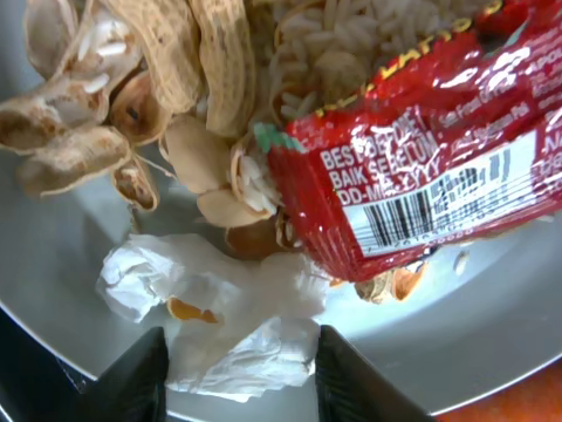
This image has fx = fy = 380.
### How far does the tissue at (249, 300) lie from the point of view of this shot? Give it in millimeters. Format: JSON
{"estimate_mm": 89}

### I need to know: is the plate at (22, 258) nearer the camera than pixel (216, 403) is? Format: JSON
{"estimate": true}

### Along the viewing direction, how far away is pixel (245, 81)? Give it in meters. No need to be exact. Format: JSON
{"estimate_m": 0.07}

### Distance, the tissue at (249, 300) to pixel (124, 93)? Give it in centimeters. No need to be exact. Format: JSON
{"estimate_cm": 5}

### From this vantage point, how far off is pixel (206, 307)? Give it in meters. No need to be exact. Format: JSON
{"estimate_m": 0.09}

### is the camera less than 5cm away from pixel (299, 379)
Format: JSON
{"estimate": false}

